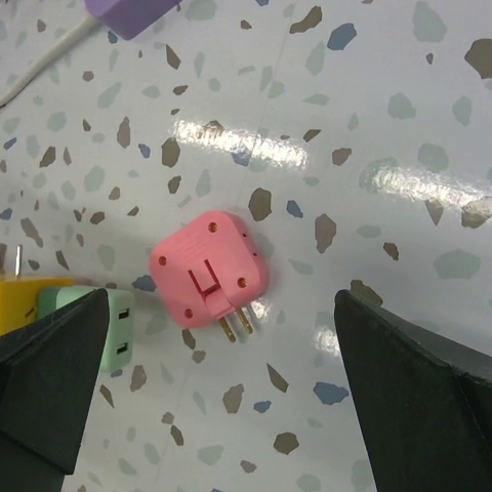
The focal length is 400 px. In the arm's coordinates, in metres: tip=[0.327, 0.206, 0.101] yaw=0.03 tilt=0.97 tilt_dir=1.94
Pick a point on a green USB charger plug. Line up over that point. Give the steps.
Green USB charger plug: at (53, 297)
Going straight down, the gripper lands at: (290, 286)
Error right in the image ≈ -0.102 m
Error up in the image ≈ -0.004 m
Image right, in the arm's axes = (cos(yaw), sin(yaw)) = (cos(0.03), sin(0.03)) = (1.000, 0.030)
Image up, in the arm's axes = (-sin(yaw), cos(yaw)) = (-0.030, 1.000)
Move = error right · image right + error up · image up = -0.102 · (1.000, 0.030) + (-0.004) · (-0.030, 1.000) = (-0.102, -0.007) m
Goal = tip + move = (0.327, 0.206) + (-0.102, -0.007) = (0.225, 0.199) m
Length of the move = √((-0.102)² + (-0.007)²) = 0.102 m
Lined up already (within 0.02 m)? 0.102 ≥ 0.02, so no
